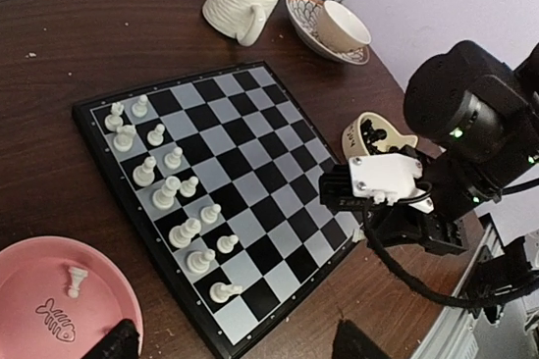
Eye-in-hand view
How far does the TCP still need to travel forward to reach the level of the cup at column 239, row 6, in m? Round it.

around 0.43 m

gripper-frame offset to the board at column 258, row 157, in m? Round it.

0.02 m to the right / 0.05 m down / 0.28 m forward

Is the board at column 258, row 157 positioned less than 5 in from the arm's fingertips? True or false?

false

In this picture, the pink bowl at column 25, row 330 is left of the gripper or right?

left

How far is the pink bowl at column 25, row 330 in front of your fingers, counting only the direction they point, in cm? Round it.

around 6 cm

